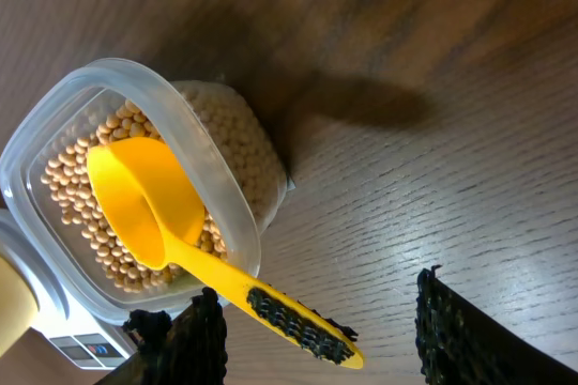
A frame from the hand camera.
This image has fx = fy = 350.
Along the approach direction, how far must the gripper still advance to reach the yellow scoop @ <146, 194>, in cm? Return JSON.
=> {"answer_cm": 5.9}
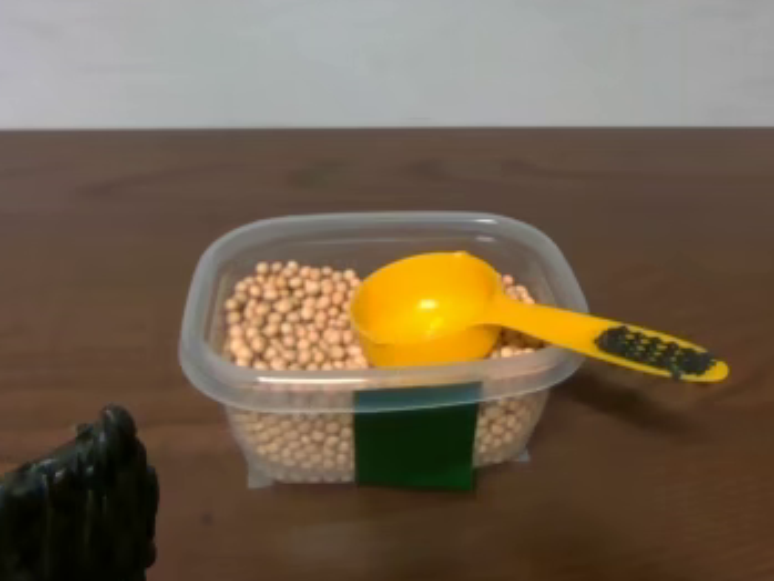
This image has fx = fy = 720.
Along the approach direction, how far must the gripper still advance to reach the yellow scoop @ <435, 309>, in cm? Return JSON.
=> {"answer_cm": 18.5}
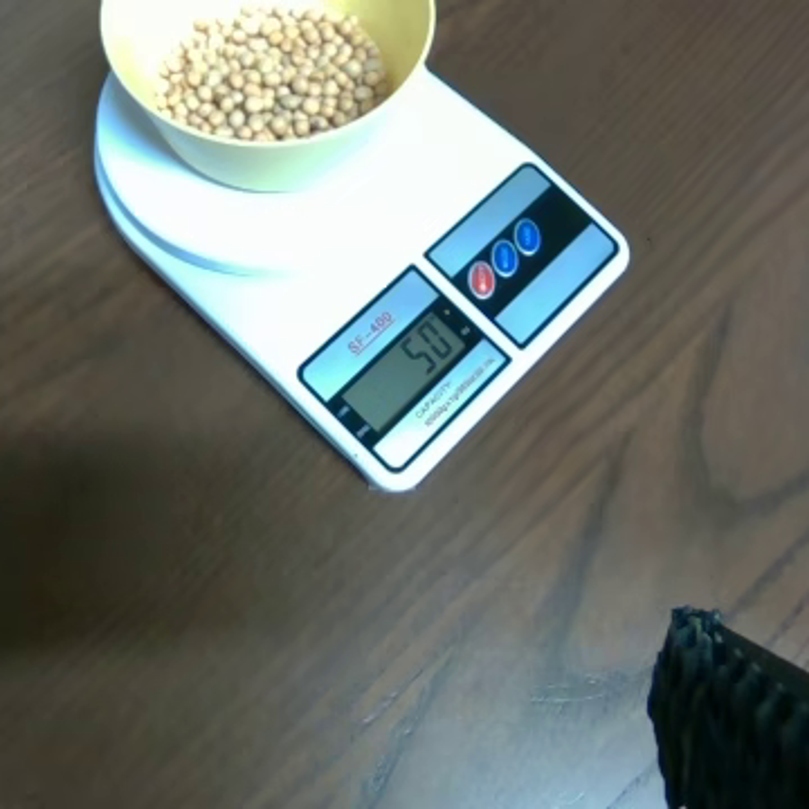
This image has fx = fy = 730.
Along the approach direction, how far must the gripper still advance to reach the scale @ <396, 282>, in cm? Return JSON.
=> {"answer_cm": 21.2}
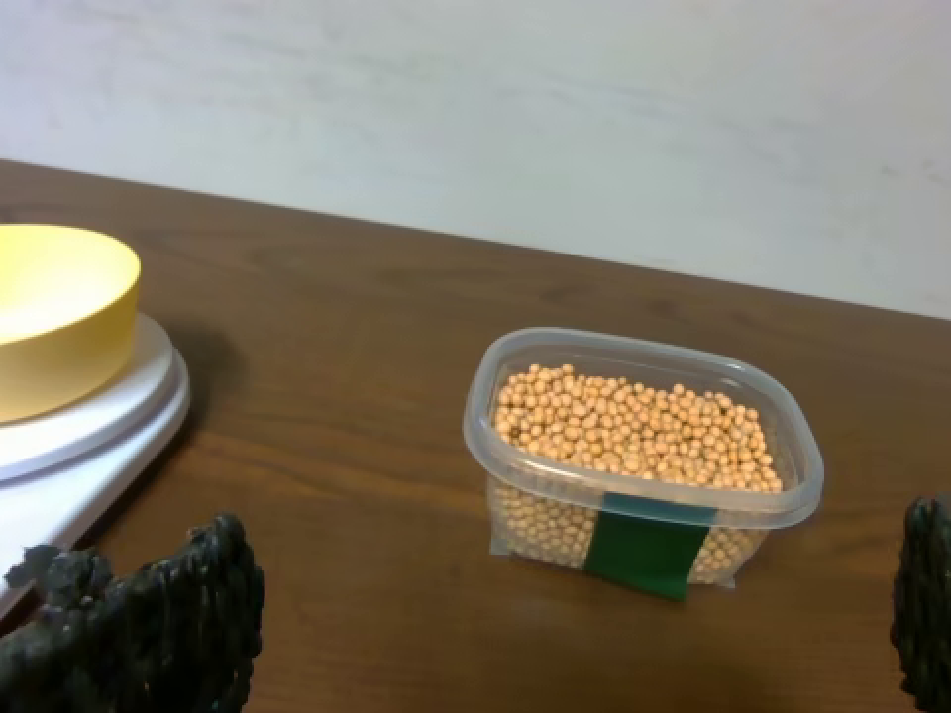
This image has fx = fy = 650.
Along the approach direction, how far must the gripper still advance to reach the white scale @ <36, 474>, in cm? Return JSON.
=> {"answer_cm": 15.1}
